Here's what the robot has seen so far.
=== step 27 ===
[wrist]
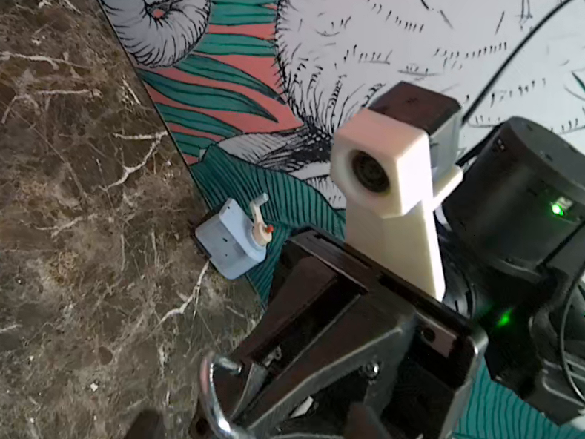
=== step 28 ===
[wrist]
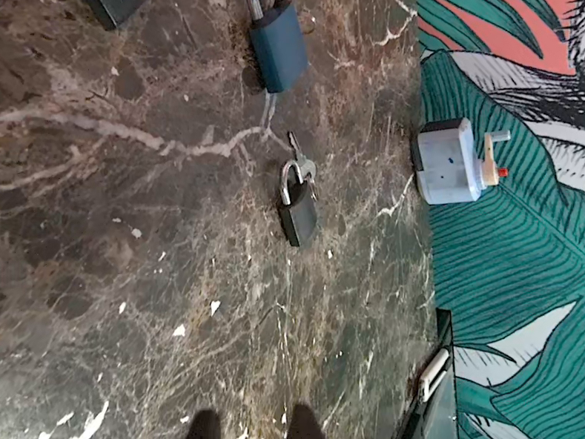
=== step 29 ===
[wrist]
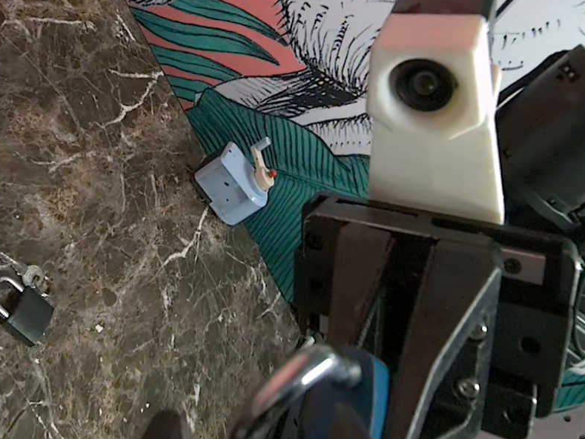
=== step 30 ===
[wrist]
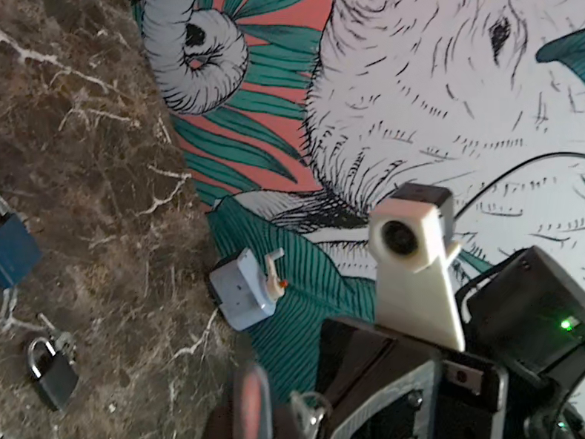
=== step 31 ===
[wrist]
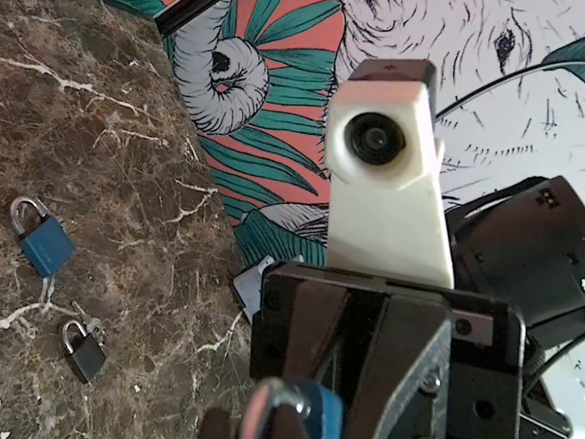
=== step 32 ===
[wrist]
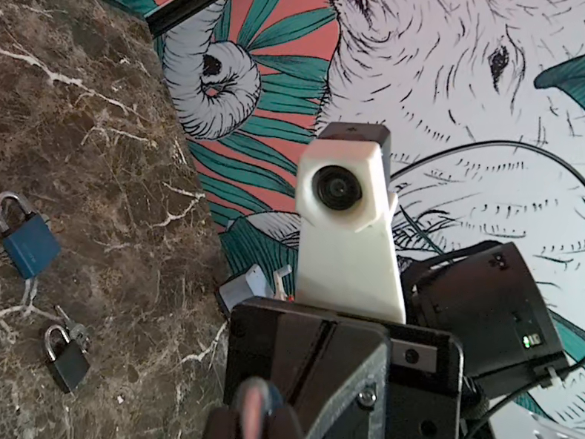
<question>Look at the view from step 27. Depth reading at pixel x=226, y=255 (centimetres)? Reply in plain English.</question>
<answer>Depth: 68.1 centimetres.</answer>
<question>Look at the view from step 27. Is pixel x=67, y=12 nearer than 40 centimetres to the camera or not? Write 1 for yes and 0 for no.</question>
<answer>0</answer>
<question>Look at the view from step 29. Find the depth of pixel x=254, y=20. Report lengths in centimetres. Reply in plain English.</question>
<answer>Depth: 69.0 centimetres.</answer>
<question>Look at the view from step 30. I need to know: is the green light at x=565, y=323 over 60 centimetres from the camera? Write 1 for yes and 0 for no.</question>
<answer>0</answer>
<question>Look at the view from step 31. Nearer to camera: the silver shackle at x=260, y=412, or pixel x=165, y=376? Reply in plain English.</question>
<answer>The silver shackle at x=260, y=412 is nearer the lens.</answer>
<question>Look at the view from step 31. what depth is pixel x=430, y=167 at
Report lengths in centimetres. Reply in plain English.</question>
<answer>About 18.0 centimetres.</answer>
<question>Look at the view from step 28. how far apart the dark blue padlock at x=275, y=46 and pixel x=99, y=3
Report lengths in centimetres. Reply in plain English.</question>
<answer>The distance is about 12.3 centimetres.</answer>
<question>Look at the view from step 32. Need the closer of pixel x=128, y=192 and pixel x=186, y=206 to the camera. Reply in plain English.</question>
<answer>The nearer one is pixel x=128, y=192.</answer>
